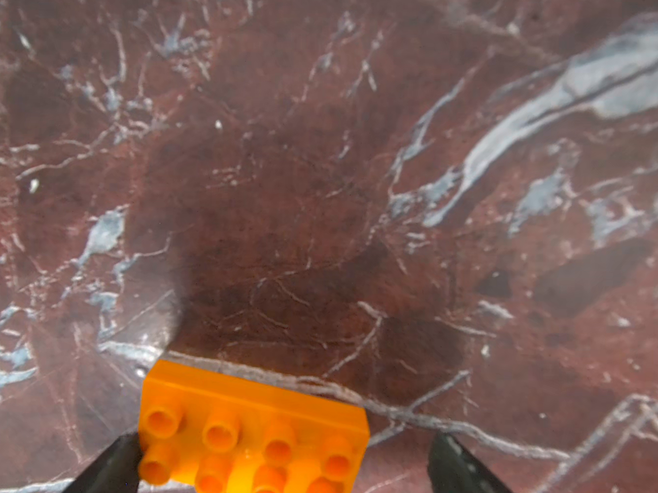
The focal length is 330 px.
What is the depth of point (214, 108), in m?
0.080
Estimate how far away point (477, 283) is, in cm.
8.9
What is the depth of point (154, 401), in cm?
9.1
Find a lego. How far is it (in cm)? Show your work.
Pixel: (269, 445)
Edge pixels: (139, 419), (358, 471)
Apparent size = sqrt((358 - 139)^2 + (471 - 419)^2) = 225 px
Physical size: about 6.1 cm
Depth = focal length * physical size / apparent size = 330 * 6.1 / 225 = 8.9 cm
